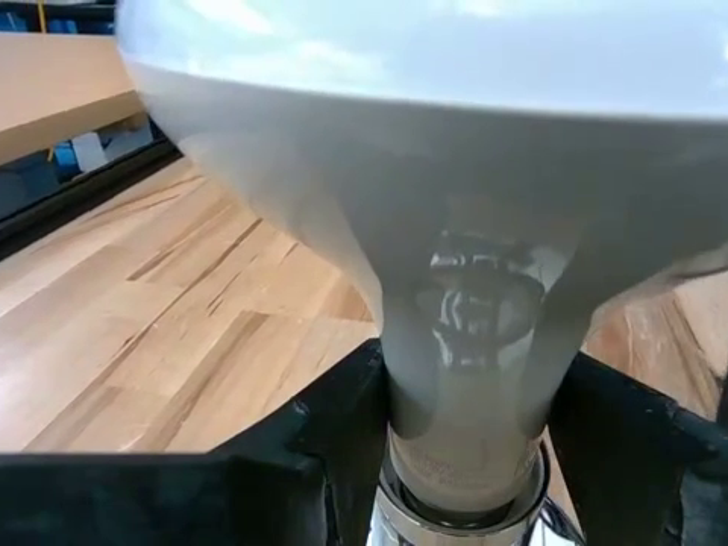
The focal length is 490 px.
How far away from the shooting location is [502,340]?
0.215 feet

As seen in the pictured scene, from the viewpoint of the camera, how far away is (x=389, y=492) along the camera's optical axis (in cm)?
10.1

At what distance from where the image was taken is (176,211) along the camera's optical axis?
1.214 feet

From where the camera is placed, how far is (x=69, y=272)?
0.999 feet

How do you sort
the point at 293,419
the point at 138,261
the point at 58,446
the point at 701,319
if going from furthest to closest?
the point at 138,261, the point at 701,319, the point at 58,446, the point at 293,419

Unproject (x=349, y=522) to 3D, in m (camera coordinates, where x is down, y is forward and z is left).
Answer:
(0.036, 0.071, 0.002)

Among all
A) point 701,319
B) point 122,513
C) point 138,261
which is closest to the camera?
point 122,513

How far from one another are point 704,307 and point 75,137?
2.136 ft

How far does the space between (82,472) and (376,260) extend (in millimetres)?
37

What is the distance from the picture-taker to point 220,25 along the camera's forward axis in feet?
0.174

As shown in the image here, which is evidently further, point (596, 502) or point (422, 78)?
point (596, 502)

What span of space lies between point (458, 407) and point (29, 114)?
64.7 centimetres

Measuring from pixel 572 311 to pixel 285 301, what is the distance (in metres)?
0.219

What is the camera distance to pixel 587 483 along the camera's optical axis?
77 mm

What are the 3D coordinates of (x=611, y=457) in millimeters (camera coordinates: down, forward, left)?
(27, 69, -36)

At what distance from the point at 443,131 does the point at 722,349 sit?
24.5 cm

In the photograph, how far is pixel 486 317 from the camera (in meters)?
0.063

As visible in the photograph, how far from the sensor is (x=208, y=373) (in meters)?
0.227

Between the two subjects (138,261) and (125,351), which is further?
(138,261)

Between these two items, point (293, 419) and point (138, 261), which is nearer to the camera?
point (293, 419)

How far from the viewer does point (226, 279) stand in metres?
0.289

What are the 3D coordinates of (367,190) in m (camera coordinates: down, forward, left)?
(-0.009, 0.053, -0.001)

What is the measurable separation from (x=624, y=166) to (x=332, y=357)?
19.8 centimetres
